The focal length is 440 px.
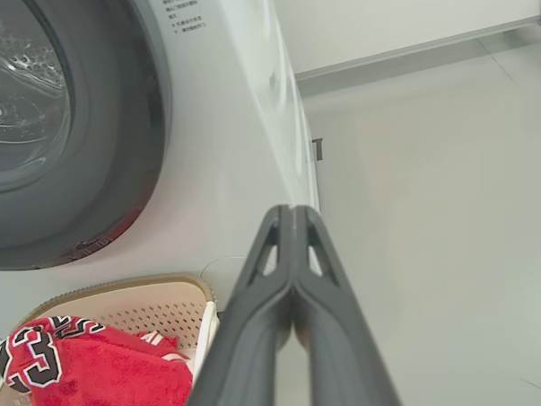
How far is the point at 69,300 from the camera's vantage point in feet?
1.839

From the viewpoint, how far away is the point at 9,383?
1.457 feet

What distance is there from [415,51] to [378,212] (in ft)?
1.568

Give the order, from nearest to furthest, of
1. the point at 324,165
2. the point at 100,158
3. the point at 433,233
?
the point at 100,158, the point at 433,233, the point at 324,165

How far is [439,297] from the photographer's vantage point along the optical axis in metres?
0.568

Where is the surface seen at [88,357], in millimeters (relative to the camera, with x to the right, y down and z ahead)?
(-187, 158, 461)

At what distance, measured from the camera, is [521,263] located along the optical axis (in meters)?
0.570

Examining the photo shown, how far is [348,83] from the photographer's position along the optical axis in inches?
41.82

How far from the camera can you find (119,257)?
53.5cm

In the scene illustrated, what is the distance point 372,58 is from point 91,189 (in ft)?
2.531

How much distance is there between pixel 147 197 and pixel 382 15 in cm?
72.7

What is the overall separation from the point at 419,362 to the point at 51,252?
0.420 meters

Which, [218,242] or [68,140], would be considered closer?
[68,140]

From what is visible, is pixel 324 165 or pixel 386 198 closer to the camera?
pixel 386 198

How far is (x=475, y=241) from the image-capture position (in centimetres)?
61.7

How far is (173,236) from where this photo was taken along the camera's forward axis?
51.3 centimetres

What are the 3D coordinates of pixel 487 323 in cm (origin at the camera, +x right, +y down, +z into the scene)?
(25.4, 14.1, 52.3)

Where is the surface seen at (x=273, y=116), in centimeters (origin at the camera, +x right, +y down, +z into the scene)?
(0.2, -8.7, 44.3)

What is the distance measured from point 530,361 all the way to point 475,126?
467 mm

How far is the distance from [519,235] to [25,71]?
0.633 metres

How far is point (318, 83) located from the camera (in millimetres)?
1106

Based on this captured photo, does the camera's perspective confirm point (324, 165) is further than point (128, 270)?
Yes

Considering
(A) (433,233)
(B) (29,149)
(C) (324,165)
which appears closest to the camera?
(B) (29,149)
